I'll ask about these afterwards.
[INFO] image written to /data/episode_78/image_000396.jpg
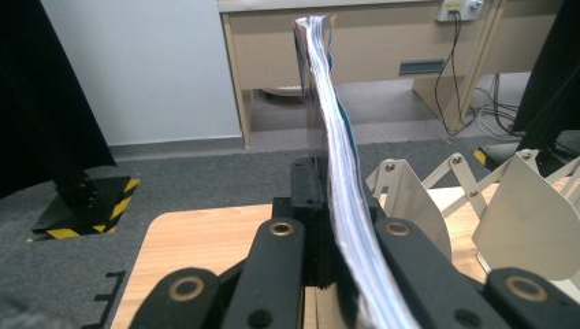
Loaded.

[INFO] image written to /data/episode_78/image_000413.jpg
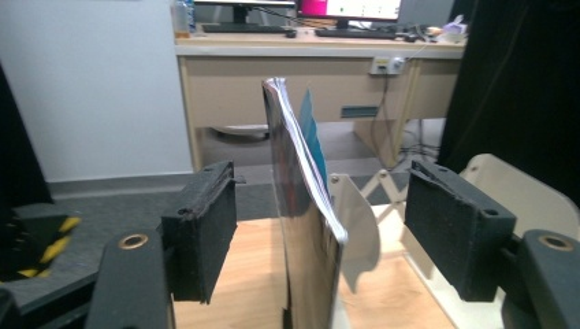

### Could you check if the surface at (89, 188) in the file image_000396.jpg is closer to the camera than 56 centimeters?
No.

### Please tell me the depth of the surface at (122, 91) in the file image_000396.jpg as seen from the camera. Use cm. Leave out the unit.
141

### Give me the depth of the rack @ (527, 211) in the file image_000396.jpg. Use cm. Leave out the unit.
28

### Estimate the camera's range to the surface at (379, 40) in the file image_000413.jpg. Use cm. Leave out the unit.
159

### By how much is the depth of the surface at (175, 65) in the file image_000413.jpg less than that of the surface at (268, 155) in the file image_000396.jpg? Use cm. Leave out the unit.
27

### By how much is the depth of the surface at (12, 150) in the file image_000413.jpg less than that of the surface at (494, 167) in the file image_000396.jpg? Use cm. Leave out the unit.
35

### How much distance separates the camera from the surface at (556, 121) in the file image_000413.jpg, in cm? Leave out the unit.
128

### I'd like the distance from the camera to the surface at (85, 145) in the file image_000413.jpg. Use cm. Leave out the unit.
143

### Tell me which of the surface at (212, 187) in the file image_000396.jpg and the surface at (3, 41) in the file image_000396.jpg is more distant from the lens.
surface at (212, 187) in the file image_000396.jpg

